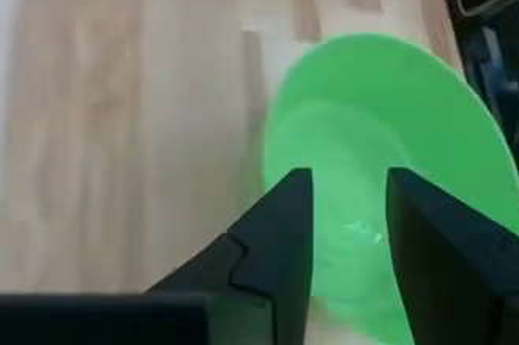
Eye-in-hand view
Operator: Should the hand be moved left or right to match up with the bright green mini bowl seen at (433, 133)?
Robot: Right.
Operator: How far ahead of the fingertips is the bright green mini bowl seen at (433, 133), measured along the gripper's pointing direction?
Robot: 4.7 inches.
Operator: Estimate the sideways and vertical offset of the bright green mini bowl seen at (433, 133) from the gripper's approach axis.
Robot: Right by 1.9 inches and down by 1.4 inches.
